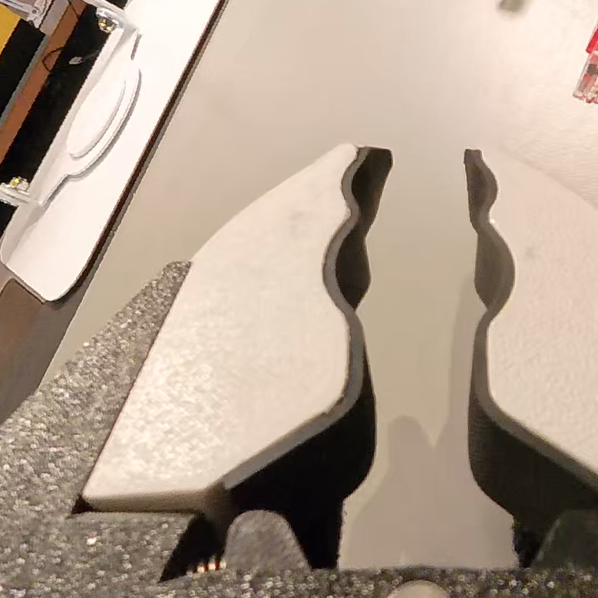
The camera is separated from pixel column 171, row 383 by 8.1 cm.
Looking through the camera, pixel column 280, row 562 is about 6.3 cm away.
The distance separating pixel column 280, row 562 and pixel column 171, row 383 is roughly 2.7 cm.
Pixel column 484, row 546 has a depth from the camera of 14.6 cm.
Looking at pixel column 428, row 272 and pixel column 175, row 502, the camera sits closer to pixel column 175, row 502.
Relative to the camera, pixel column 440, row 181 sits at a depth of 18.9 cm.
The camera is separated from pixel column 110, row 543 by 6.8 cm.
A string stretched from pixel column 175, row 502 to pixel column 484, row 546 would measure 10.1 cm.
